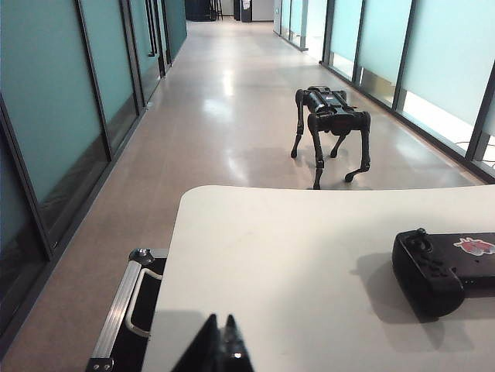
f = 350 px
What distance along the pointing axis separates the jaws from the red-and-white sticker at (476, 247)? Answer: 277 millimeters
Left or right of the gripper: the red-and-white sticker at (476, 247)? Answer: right
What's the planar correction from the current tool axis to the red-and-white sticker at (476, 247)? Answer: 277 millimeters right and 193 millimeters down
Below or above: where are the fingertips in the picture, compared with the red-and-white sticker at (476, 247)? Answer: below
